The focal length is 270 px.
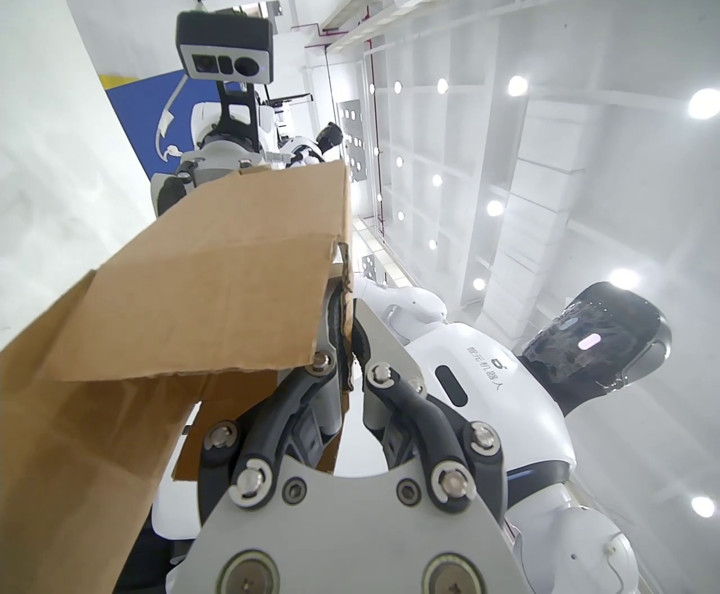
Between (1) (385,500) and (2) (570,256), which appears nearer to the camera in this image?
(1) (385,500)

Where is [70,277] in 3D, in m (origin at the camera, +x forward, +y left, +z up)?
(0.319, 0.355, 0.034)

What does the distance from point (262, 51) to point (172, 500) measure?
51.4 cm

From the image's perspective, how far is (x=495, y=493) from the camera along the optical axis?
61 mm

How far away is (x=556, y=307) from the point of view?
3.992 metres

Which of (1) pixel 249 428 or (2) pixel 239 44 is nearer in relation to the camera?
(1) pixel 249 428

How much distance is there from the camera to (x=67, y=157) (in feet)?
1.141

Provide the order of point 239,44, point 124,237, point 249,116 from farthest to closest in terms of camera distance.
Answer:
point 124,237
point 249,116
point 239,44

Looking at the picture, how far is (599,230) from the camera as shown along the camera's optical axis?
3306 mm

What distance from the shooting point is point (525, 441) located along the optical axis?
0.342 metres

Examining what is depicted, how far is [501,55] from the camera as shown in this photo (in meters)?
3.533

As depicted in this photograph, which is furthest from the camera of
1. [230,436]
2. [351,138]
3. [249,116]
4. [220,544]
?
[351,138]

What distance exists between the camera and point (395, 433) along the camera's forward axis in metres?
0.080

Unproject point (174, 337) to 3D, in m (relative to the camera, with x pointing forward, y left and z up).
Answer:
(0.064, 0.043, -0.008)

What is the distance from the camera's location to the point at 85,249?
35.3 cm

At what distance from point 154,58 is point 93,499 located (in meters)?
3.783

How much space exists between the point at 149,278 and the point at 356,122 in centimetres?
829.5

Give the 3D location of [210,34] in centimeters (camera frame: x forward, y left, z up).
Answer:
(16.9, 9.6, 18.5)

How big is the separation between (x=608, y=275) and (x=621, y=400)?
156.3 cm

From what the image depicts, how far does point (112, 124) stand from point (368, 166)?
7.705 meters

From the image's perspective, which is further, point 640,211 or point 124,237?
point 640,211

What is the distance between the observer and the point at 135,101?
42.09 inches

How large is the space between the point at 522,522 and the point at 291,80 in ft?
26.134
